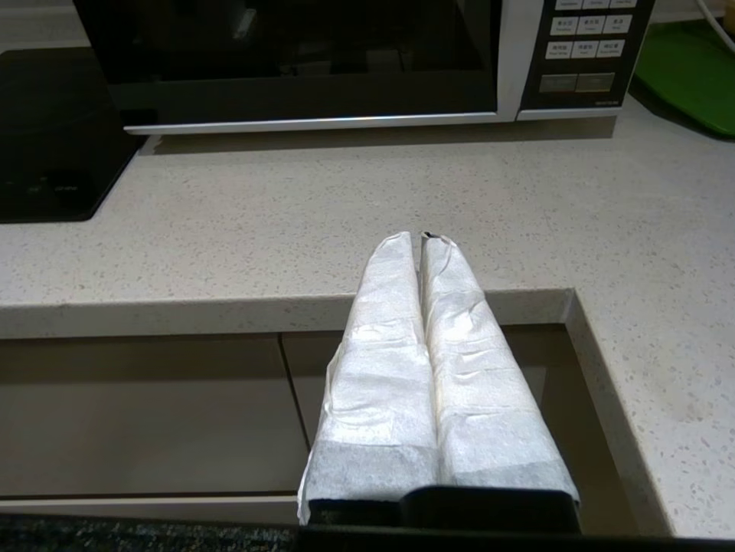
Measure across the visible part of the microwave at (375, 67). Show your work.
Physical size ≈ 48.1 cm
Endpoints: (101, 67), (633, 67)
Size in pixels = 633 - 101 = 532 px
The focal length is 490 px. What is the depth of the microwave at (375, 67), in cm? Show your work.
Depth = focal length · physical size / size in pixels = 490 · 48.1 / 532 = 44.3 cm
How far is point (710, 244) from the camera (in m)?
0.377
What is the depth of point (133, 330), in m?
0.377
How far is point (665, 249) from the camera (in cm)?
37.6
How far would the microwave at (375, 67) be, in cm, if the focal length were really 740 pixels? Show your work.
Depth = focal length · physical size / size in pixels = 740 · 48.1 / 532 = 66.9 cm
